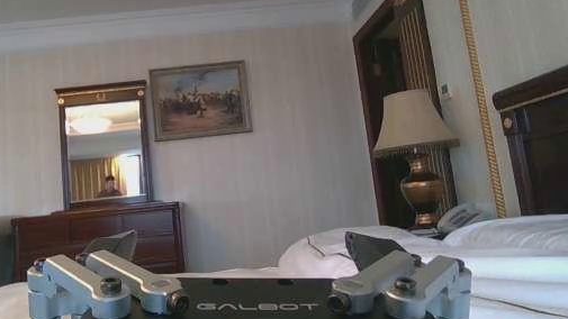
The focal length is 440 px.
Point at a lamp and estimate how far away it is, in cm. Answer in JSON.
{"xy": [412, 125], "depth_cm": 212.5}
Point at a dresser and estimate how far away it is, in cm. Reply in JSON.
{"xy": [64, 231], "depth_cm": 286.1}
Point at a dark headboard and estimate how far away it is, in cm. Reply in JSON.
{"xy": [542, 110], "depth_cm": 158.4}
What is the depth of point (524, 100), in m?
1.643
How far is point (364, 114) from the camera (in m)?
3.367
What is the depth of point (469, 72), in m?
2.052
